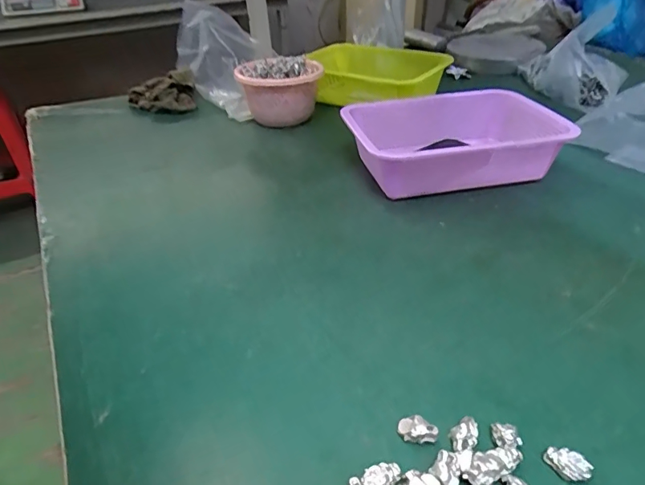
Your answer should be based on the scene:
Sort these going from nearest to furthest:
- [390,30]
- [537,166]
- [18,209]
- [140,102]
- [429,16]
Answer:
[537,166]
[140,102]
[390,30]
[18,209]
[429,16]

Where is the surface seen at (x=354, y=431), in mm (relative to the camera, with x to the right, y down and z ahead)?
(22, 131, 325)

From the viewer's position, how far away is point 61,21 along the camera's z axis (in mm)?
1384

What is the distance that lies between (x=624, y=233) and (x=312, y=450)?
1.357ft

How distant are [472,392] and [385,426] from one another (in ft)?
0.234

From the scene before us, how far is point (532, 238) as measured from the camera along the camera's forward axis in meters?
0.513

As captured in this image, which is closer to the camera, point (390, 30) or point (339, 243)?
point (339, 243)

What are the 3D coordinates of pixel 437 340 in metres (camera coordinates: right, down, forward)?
(0.098, 0.083, 0.399)

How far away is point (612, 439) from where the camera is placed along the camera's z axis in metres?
0.315

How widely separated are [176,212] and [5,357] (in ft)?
3.498

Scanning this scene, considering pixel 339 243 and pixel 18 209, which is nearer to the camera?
pixel 339 243

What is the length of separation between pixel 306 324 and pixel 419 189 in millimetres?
249

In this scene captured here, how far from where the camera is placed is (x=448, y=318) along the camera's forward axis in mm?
421

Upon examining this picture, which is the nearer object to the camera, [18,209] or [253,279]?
[253,279]

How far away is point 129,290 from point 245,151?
1.093ft

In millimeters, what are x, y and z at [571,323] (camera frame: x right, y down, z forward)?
(215, 70, 405)

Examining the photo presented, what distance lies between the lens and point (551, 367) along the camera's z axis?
1.198ft

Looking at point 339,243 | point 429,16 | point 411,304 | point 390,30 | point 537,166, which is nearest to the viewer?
point 411,304

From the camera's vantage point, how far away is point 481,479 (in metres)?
0.271

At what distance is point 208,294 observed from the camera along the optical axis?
0.446 meters

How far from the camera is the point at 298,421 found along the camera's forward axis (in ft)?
1.102

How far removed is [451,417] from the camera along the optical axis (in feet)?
1.068

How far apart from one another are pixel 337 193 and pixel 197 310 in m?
0.262
